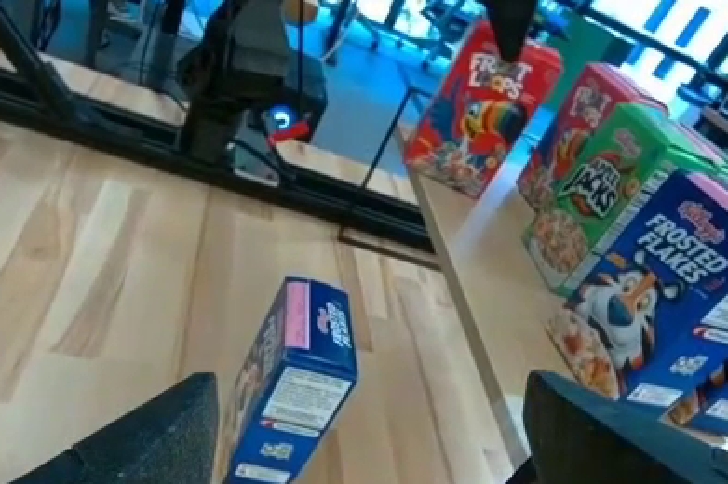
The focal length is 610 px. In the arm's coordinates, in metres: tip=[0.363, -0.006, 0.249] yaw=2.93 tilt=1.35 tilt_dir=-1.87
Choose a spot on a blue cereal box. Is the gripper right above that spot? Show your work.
Blue cereal box: at (699, 270)
Spot straight below the gripper: below the image
Error right in the image ≈ 0.188 m
Error up in the image ≈ 0.171 m
Image right, in the arm's axes = (cos(yaw), sin(yaw)) = (cos(2.93), sin(2.93)) = (-0.978, 0.210)
Image up, in the arm's axes = (-sin(yaw), cos(yaw)) = (-0.210, -0.978)
Move = error right · image right + error up · image up = 0.188 · (-0.978, 0.210) + 0.171 · (-0.210, -0.978) = (-0.220, -0.128) m
Target = tip + move = (0.363, -0.006) + (-0.220, -0.128) = (0.143, -0.134) m
Length of the move = √((-0.220)² + (-0.128)²) = 0.255 m
Lined up (within 0.02 m)? 0.255 ≥ 0.02, so no
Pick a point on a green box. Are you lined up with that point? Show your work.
Green box: at (637, 147)
Spot straight below the gripper: below the image
Error right in the image ≈ 0.196 m
Error up in the image ≈ 0.293 m
Image right, in the arm's axes = (cos(yaw), sin(yaw)) = (cos(2.93), sin(2.93)) = (-0.978, 0.210)
Image up, in the arm's axes = (-sin(yaw), cos(yaw)) = (-0.210, -0.978)
Move = error right · image right + error up · image up = 0.196 · (-0.978, 0.210) + 0.293 · (-0.210, -0.978) = (-0.253, -0.245) m
Target = tip + move = (0.363, -0.006) + (-0.253, -0.245) = (0.110, -0.251) m
Length of the move = √((-0.253)² + (-0.245)²) = 0.352 m
Lined up (within 0.02 m)? 0.352 ≥ 0.02, so no
